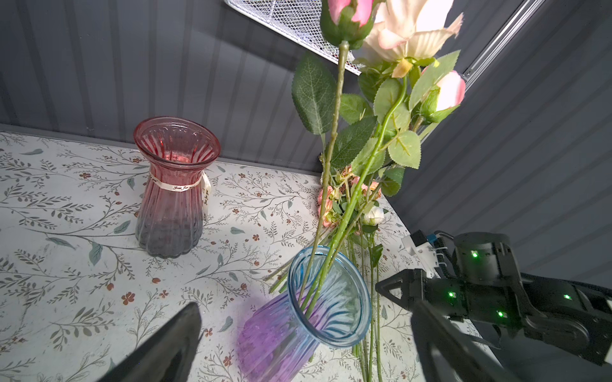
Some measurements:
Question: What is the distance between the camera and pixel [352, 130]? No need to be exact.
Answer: Somewhere near 20 centimetres.

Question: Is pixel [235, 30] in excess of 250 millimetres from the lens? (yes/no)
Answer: yes

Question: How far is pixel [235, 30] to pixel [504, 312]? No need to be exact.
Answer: It comes to 65 centimetres.

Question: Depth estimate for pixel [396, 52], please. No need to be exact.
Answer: 20 centimetres, roughly.

